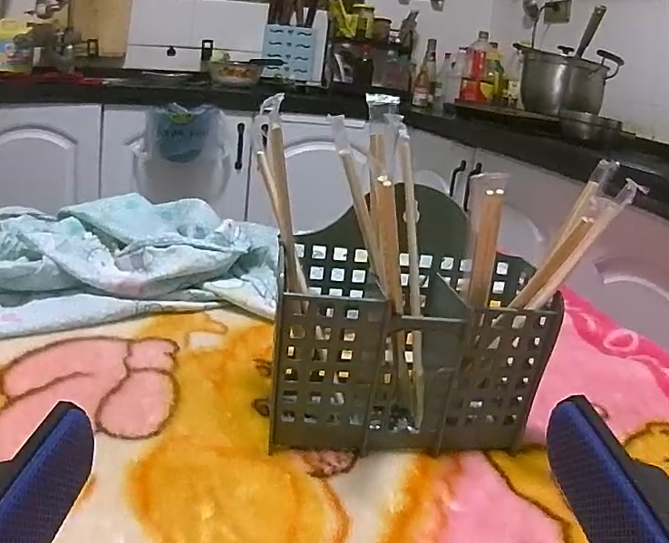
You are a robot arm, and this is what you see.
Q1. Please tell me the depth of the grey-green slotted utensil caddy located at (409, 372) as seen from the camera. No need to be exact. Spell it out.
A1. Thirty-three centimetres.

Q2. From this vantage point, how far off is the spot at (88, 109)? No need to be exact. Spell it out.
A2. One hundred thirty-four centimetres.

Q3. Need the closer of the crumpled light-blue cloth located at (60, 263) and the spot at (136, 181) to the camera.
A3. The crumpled light-blue cloth located at (60, 263).

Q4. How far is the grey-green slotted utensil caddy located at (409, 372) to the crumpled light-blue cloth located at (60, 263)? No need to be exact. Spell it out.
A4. Thirty-five centimetres.

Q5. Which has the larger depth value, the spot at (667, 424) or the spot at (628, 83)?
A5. The spot at (628, 83).

